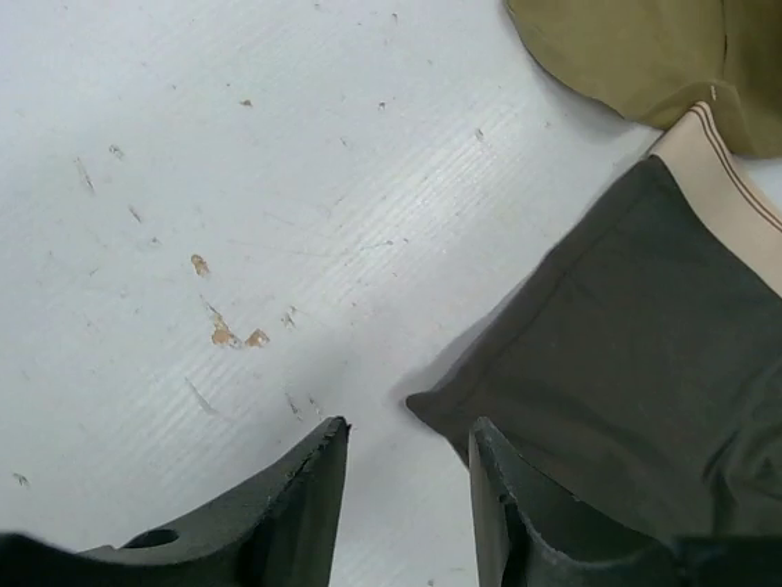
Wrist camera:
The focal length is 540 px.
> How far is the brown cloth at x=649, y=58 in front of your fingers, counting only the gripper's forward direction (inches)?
7.7 inches more.
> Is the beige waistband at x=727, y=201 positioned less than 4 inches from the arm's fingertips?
No
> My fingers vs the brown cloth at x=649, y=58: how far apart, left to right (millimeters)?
Roughly 113 millimeters to the right.
